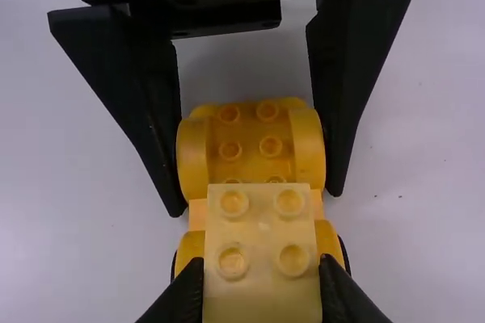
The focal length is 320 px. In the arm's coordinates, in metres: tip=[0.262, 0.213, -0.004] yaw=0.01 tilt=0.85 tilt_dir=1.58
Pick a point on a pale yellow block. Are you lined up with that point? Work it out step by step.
Pale yellow block: at (263, 232)
Spot straight below the gripper: (261, 274)
Offset right in the image ≈ 0.001 m
Offset up in the image ≈ 0.011 m
Image right, in the arm's axes = (cos(yaw), sin(yaw)) = (cos(0.01), sin(0.01)) = (1.000, 0.010)
Image up, in the arm's axes = (-sin(yaw), cos(yaw)) = (-0.010, 1.000)
Move = offset right * image right + offset up * image up = 0.001 * (1.000, 0.010) + 0.011 * (-0.010, 1.000) = (0.001, 0.011) m
Target = tip + move = (0.262, 0.213) + (0.001, 0.011) = (0.263, 0.224) m
Distance to move = sqrt(0.001^2 + 0.011^2) = 0.011 m
Lined up (within 0.02 m)? 0.011 < 0.02, so yes
